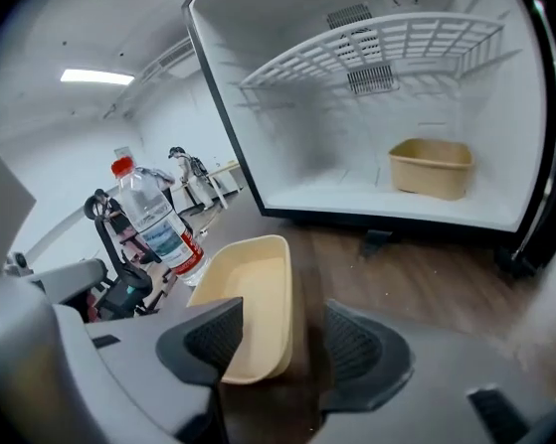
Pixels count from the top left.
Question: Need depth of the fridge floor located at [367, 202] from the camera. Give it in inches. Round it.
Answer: The fridge floor located at [367, 202] sits about 7 inches away.

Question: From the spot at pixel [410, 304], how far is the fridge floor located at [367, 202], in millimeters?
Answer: Somewhere around 133 millimeters.

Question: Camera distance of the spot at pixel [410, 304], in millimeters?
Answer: Looks like 107 millimeters.

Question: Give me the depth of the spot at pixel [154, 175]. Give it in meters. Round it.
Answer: It's 1.09 meters away.

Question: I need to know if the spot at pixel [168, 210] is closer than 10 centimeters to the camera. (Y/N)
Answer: N

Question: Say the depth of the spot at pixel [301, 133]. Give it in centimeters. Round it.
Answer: Its depth is about 33 centimeters.

